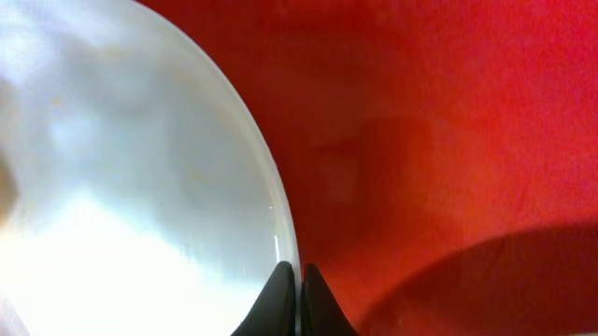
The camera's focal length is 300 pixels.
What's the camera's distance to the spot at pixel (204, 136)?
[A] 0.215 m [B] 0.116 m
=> [B]
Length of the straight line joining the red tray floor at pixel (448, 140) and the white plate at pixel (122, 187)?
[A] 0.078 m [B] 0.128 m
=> [B]
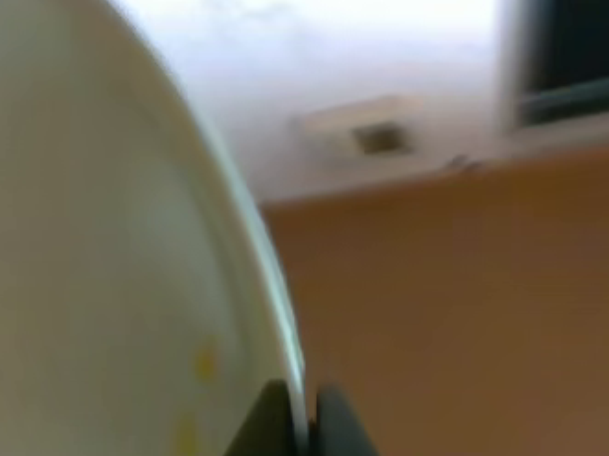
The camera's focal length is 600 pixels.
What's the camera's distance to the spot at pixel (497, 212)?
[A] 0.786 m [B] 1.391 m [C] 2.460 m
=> [A]
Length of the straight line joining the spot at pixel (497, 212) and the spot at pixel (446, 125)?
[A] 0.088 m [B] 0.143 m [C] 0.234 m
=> [B]
